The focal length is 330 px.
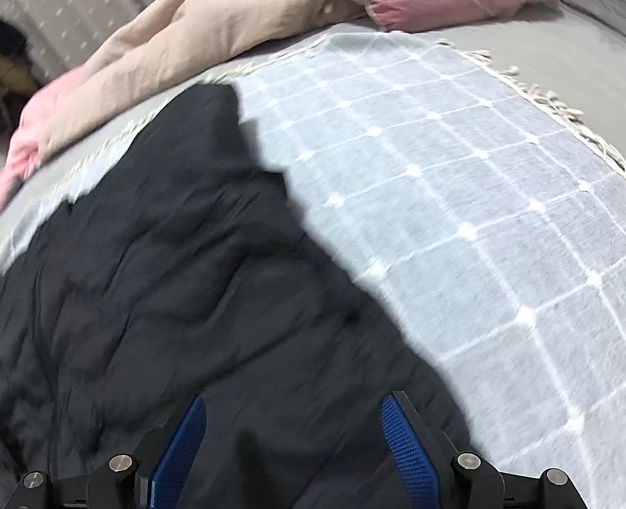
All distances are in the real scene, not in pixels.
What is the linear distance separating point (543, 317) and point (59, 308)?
1.165 ft

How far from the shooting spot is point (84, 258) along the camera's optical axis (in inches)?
9.52

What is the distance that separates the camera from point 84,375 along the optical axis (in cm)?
17.5

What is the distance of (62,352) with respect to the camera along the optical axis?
0.633ft

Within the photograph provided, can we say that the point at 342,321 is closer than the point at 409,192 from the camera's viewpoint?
Yes

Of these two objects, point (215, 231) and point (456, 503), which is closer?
point (456, 503)

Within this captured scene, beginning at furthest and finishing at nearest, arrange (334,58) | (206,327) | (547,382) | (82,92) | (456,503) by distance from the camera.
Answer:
(82,92), (334,58), (206,327), (547,382), (456,503)

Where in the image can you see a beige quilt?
(199, 31)

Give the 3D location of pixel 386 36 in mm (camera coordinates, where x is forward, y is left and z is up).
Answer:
(414, -117, 348)

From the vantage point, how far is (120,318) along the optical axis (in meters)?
0.187

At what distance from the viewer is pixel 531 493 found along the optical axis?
5.2 cm

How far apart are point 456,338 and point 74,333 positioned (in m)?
0.265

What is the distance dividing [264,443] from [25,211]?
702 mm

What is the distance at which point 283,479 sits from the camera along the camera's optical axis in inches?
4.67

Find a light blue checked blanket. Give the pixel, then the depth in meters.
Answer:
(505, 217), 0.181 meters

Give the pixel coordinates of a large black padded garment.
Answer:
(188, 311)

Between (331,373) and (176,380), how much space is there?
3.38 inches

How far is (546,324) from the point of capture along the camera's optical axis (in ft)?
0.441

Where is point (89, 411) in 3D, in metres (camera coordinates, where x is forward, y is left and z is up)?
(0.159, 0.151, -0.100)

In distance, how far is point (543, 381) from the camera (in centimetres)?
11.8
